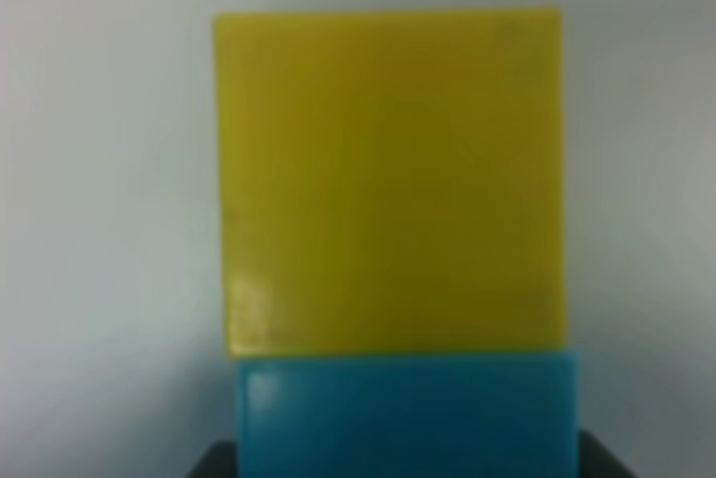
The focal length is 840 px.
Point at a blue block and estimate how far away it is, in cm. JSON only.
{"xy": [403, 448], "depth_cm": 11.1}
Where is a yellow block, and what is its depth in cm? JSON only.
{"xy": [392, 183], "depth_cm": 11.2}
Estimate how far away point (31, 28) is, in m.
0.140
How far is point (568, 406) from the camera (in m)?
0.110
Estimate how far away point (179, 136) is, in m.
0.141
